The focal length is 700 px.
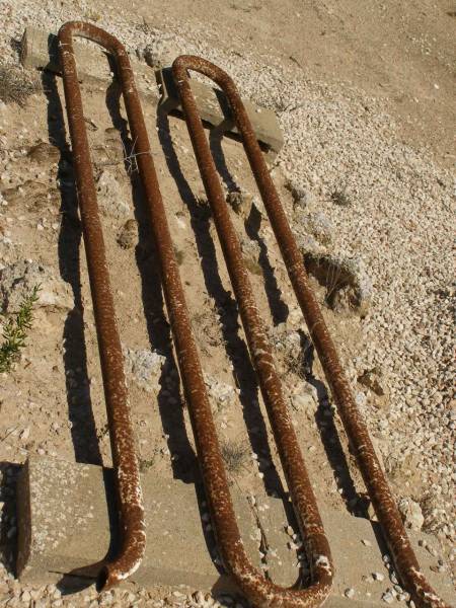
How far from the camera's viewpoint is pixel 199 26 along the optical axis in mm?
11289

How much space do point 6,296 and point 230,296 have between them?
7.05 ft

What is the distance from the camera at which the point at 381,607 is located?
4.67m

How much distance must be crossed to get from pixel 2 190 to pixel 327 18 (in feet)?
29.4

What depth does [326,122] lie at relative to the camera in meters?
10.2

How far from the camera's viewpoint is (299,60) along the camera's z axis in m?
11.7

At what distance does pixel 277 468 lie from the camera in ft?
18.0

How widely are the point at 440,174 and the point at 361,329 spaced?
4.12 metres

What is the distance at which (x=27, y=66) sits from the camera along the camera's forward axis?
7.95 m

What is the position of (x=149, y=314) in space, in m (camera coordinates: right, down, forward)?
(-0.69, 0.09, 6.16)

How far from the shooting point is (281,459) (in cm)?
517

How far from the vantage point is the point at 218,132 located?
8.60 m

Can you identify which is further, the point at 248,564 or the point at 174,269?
the point at 174,269

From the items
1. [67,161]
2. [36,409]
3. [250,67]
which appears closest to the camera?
[36,409]

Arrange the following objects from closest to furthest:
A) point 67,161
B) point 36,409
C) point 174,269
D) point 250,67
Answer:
point 36,409 → point 174,269 → point 67,161 → point 250,67

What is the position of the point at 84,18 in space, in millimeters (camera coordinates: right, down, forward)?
(-1991, -3961, 9766)

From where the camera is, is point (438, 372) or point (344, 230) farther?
point (344, 230)

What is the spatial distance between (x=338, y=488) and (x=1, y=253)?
3.40 meters

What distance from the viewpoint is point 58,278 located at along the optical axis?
5.81m

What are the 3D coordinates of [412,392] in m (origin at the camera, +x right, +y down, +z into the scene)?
(1.78, 0.85, 6.78)

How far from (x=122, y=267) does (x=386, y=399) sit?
2761 mm

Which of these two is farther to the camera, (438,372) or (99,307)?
(438,372)

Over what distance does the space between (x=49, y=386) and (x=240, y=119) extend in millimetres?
4264
